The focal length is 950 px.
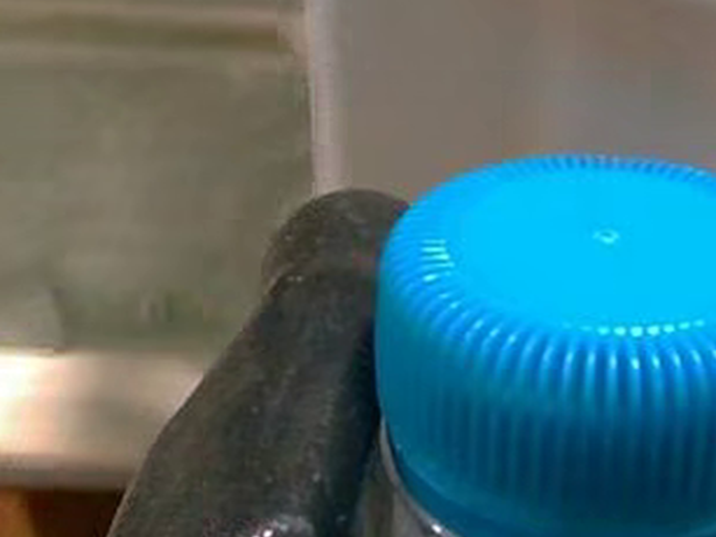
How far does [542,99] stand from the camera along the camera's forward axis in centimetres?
23.5

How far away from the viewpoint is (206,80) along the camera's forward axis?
532 millimetres

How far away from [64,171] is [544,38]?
1.413 feet

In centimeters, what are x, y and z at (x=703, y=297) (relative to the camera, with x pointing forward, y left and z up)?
(5.9, -2.2, -0.2)

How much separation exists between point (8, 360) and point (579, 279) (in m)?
0.663

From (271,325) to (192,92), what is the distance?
486 millimetres

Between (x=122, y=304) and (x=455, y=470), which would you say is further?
(x=122, y=304)

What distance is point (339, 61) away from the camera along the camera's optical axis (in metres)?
0.261

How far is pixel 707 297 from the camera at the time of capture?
0.059 metres

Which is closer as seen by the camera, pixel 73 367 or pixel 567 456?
pixel 567 456

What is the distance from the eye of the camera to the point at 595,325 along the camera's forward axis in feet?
0.189

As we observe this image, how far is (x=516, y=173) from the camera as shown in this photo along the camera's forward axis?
0.246 ft

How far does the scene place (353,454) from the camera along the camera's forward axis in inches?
2.48

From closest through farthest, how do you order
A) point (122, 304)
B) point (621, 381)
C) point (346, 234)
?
point (621, 381), point (346, 234), point (122, 304)

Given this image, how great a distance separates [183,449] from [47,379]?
0.623 metres

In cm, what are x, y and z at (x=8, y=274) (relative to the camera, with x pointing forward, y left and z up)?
(64.7, 22.4, -0.2)

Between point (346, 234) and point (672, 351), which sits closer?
point (672, 351)

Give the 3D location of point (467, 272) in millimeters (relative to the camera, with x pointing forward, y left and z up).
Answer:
(64, -8, 0)

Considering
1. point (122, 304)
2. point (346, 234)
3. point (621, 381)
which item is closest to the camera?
point (621, 381)

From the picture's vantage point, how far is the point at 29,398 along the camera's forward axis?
645 millimetres

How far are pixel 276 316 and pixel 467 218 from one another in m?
0.016

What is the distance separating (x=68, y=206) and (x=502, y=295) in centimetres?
57.7

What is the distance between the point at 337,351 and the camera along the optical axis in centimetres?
6.9
